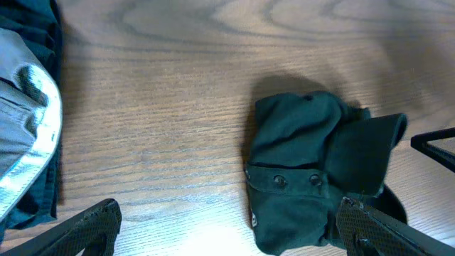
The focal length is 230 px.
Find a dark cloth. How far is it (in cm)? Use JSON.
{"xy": [323, 146], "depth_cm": 26.7}
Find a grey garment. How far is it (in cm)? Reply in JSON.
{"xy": [30, 100], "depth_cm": 18.4}
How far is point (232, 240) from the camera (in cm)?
30.4
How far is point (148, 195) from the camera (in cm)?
28.2
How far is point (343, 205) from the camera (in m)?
0.093
